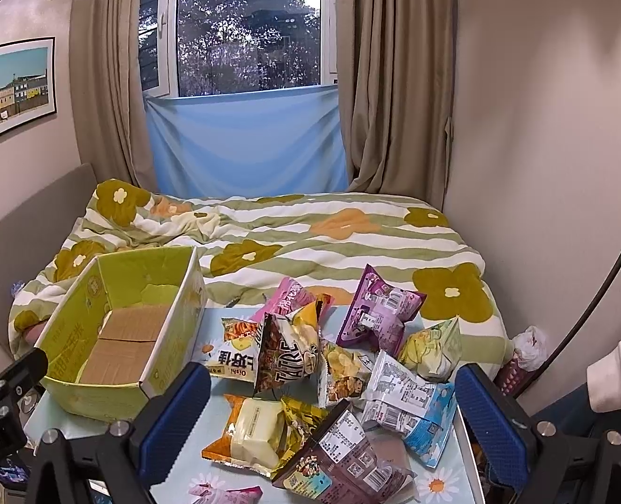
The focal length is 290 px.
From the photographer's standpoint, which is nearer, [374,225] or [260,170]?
[374,225]

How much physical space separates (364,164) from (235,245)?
79.8cm

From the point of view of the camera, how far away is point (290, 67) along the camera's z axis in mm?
1376

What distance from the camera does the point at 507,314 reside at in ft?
3.015

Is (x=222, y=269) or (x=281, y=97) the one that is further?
(x=281, y=97)

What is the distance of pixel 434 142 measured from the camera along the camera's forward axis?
1424 millimetres

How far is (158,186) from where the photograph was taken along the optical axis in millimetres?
1626

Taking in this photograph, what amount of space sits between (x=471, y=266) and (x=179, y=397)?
959 millimetres

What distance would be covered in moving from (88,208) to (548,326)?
197.8 centimetres

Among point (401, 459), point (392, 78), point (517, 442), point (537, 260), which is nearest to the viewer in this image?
point (517, 442)

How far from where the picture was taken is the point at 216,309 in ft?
1.778

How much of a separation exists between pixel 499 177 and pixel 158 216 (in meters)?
1.503

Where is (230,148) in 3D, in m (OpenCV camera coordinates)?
(-0.467, -0.609, 1.570)

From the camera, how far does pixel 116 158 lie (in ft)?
4.435

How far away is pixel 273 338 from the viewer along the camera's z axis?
0.322 metres

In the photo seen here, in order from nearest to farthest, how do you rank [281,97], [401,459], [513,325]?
[401,459], [513,325], [281,97]

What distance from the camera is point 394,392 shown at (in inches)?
11.80

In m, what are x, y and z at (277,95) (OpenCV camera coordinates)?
(-0.193, -0.881, 1.449)

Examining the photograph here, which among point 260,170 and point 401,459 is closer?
point 401,459

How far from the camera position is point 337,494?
0.615 ft

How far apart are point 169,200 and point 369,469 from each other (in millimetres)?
1449

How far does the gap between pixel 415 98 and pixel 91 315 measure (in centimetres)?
159.7

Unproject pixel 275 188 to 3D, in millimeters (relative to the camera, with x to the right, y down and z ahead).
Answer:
(-212, -381, 1684)
